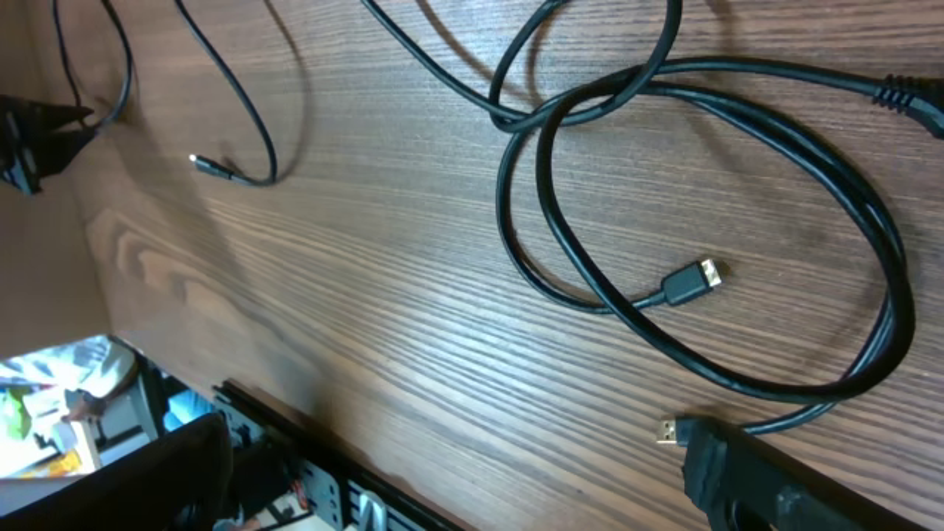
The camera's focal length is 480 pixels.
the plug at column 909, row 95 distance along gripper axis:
0.099 meters
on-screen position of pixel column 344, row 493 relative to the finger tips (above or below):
below
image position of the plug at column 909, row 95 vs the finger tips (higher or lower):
higher
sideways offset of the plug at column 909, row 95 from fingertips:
right by 0.149 meters
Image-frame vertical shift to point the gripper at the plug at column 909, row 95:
up
